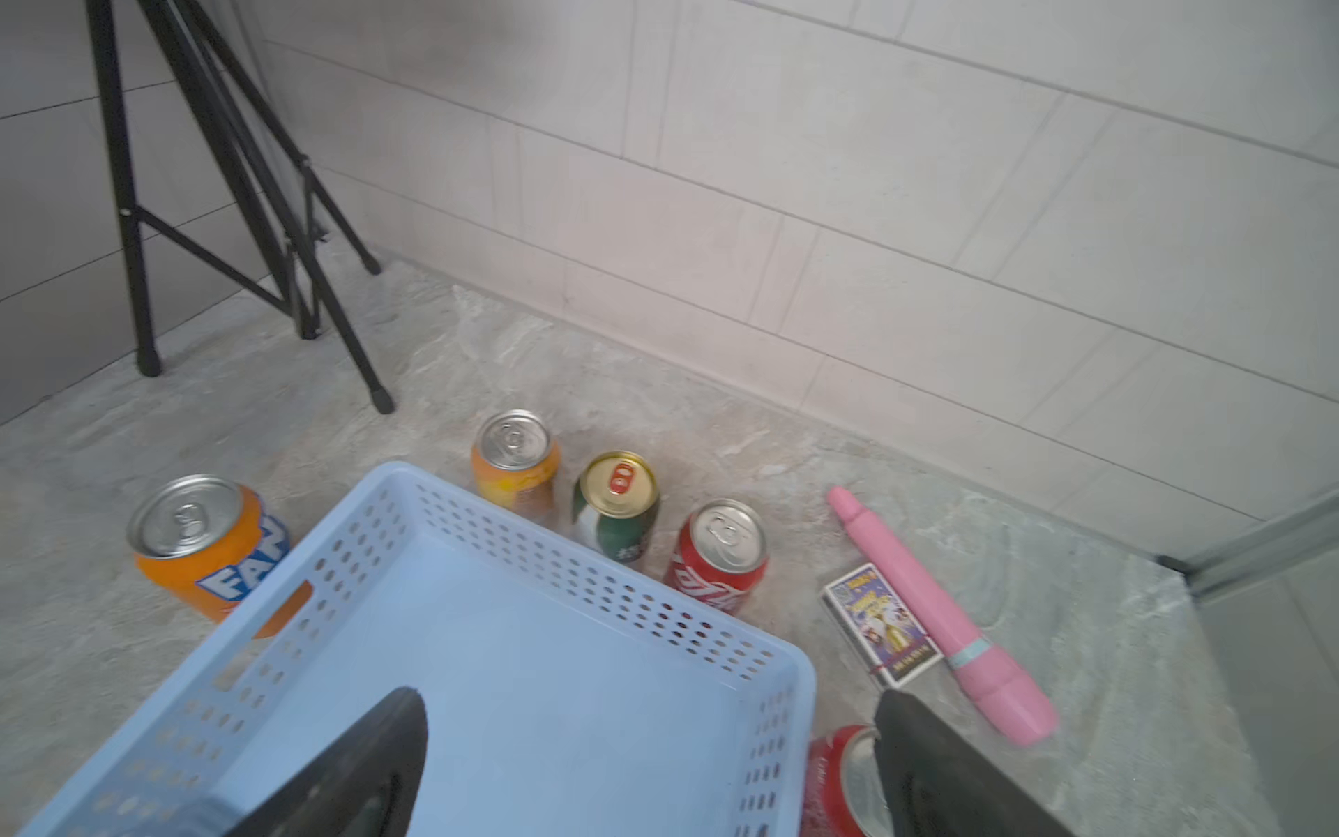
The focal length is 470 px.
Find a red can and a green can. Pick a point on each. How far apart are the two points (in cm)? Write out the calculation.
Red can: at (718, 565), depth ≈ 30.8 cm
Green can: at (616, 492), depth ≈ 33.1 cm
Gap across the image ≈ 8.1 cm
Depth gap = 33.1 - 30.8 = 2.3 cm
Total distance = √(gap across the image² + depth gap²) = √(8.1² + 2.3²) = 8.4 cm
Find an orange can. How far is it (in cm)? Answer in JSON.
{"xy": [206, 542], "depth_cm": 26.9}
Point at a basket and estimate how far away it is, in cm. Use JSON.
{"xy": [621, 713], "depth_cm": 34.8}
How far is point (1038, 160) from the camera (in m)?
0.361
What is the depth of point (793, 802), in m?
0.259
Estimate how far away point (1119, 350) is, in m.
0.432
